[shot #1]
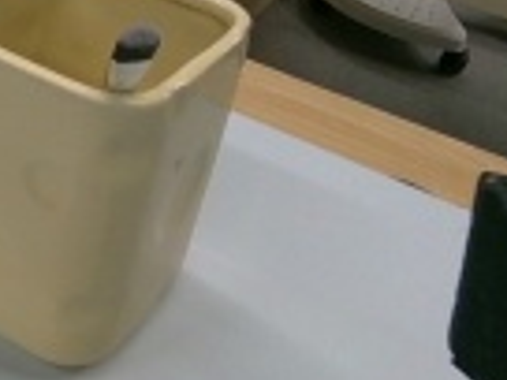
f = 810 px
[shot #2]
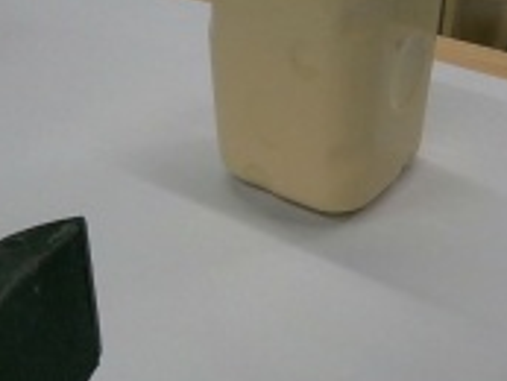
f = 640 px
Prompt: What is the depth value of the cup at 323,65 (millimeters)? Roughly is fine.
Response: 239

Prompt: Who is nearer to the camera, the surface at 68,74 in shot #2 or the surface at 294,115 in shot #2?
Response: surface at 294,115 in shot #2

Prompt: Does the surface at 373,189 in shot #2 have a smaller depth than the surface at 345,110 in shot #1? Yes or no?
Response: yes

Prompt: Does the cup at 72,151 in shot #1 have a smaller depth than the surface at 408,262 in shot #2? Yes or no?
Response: yes

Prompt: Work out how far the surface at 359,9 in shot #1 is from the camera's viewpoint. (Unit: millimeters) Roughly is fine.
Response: 1915

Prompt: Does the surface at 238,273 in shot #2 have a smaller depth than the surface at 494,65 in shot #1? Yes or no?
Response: yes

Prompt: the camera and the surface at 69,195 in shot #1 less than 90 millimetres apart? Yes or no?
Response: no

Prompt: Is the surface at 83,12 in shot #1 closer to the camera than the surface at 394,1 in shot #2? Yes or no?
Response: no

